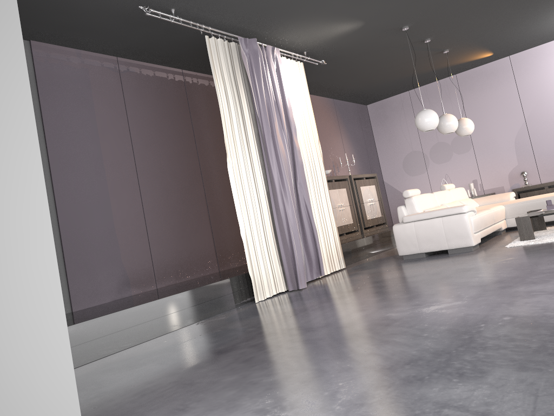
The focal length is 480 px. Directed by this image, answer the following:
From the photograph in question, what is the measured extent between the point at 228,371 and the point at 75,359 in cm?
150

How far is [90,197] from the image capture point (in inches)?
193

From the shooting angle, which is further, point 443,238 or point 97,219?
point 443,238

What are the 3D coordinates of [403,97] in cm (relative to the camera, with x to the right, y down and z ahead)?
(271, -186, 1023)

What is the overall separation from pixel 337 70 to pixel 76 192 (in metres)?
4.64

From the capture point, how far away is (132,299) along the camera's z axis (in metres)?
4.57

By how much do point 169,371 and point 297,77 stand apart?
4468 mm

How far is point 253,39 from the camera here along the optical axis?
543 centimetres

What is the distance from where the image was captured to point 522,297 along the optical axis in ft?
9.47

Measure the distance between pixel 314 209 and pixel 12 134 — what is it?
438cm

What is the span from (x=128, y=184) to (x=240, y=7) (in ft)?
7.41

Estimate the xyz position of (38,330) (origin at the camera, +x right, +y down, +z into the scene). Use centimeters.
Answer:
(-96, 59, 193)

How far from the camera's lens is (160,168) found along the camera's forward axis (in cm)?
573

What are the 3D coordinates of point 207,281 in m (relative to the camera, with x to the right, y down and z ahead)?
(-0.71, 1.00, 4.90)

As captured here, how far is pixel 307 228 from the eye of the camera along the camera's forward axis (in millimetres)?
5610

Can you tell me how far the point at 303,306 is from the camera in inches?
160

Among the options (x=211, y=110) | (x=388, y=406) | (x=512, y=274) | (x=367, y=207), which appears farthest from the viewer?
(x=367, y=207)

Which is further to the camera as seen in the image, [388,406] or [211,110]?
[211,110]

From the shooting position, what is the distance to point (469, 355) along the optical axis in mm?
2055

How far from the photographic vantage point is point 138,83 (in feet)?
18.8

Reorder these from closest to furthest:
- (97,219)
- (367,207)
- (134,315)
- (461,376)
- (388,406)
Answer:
(388,406), (461,376), (134,315), (97,219), (367,207)

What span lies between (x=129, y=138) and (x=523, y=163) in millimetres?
7154

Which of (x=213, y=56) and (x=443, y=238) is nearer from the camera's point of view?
(x=213, y=56)
